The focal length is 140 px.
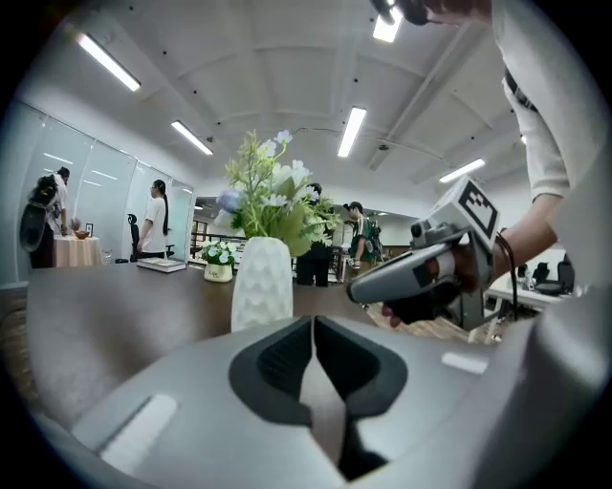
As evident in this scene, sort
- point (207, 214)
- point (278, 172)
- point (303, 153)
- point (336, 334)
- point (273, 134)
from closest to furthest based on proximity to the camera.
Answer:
point (336, 334) → point (278, 172) → point (273, 134) → point (303, 153) → point (207, 214)

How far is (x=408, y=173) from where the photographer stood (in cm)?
361.0

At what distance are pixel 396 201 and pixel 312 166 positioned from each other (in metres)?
2.62

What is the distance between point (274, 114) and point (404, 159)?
3.42 meters

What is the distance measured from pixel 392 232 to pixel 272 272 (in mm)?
5323

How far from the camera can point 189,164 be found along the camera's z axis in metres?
3.17

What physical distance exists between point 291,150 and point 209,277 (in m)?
4.06

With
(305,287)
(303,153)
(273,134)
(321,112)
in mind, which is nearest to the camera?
(305,287)

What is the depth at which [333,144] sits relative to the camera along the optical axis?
3.18 m

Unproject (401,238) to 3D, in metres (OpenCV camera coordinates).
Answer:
(3.230, -0.191, 4.566)

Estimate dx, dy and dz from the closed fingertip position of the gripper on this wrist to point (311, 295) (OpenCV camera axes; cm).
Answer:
(0.1, 16.1, 46.4)

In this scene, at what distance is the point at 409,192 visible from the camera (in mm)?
3754

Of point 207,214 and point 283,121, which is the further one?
point 207,214

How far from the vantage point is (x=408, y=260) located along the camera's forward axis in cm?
11.5

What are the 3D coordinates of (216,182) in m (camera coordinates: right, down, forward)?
(-2.816, -1.861, 3.770)

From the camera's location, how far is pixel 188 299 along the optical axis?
349 mm

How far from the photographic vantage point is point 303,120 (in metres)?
2.63

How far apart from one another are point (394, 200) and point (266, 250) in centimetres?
460.8

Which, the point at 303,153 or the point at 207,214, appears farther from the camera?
the point at 207,214

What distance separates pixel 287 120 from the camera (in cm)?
266.1

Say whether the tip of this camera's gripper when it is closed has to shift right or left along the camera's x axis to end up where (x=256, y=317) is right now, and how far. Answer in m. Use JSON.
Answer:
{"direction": "left", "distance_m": 0.059}

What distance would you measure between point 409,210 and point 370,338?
4887 mm

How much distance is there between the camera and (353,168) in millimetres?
3712

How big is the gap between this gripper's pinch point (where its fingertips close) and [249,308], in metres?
0.07

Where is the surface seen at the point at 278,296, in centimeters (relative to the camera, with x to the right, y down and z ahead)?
(-3.0, 5.3, 13.7)

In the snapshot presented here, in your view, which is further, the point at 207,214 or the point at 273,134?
the point at 207,214

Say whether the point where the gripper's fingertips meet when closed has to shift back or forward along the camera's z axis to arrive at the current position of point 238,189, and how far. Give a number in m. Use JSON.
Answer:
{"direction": "forward", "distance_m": 0.046}
